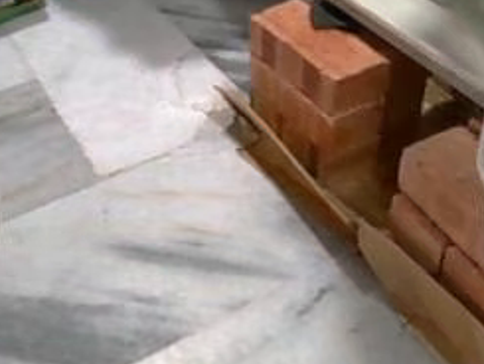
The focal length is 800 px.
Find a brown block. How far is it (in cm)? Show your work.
Position in the image: (417, 236)
Edge pixels: (390, 208), (442, 260)
Size in pixels = √((442 - 390)² + (260 - 208)²) = 74 px
Physical size ≈ 8.6 cm
Distance = focal length × physical size / size in pixels = 800 × 8.6 / 74 = 93.0 cm
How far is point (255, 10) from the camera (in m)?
1.49
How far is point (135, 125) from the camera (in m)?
1.26
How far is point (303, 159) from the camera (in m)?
1.13
